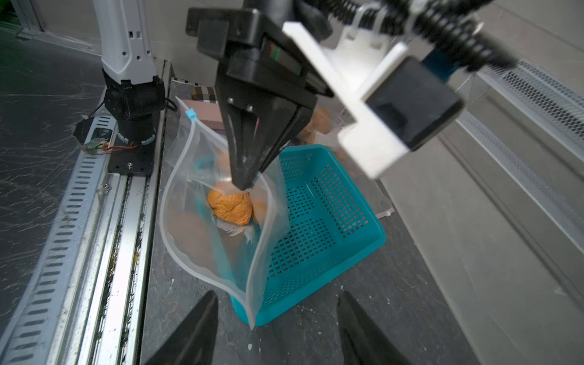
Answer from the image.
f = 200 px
Measure how far the surface at 74,146 and the surface at 414,188 are from each other. From the surface at 74,146 to the surface at 414,188 it is 883 mm.
I want to know how far the surface at 95,215 is from the camera. Measured from the camera, the surface at 95,215 is 338 mm away.
The surface at 510,83 is how far from the camera? The surface at 510,83 appears at a camera distance of 473 mm.
depth from camera for the surface at 70,188 The distance between the lens and the surface at 70,188 is 344 mm.
is the surface at 304,248 more distant from the lens than the surface at 414,188
(Y/N) N.
